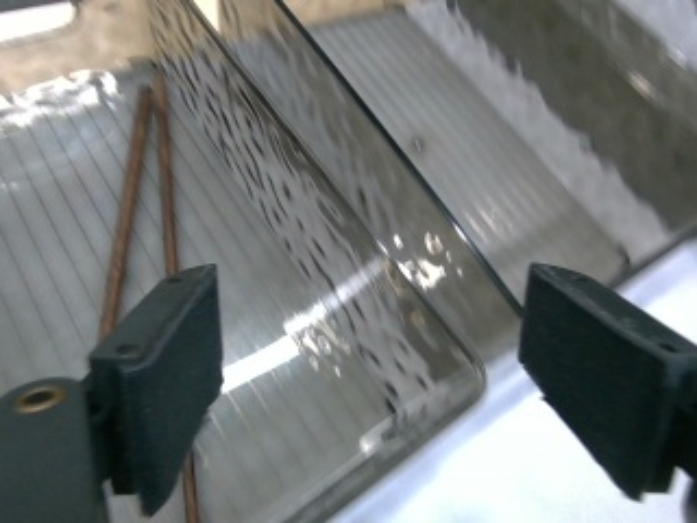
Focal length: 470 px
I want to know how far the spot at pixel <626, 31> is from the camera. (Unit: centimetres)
Approximately 27.9 centimetres.

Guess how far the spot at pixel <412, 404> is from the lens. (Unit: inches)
Approximately 7.5 inches.

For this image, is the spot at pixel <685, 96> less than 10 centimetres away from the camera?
No.

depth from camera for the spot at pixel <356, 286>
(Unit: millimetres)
Approximately 192 millimetres.

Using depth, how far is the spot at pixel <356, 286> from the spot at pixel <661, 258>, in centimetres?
Approximately 12.4 centimetres.

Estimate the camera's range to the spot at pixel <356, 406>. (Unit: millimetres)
Approximately 210 millimetres.

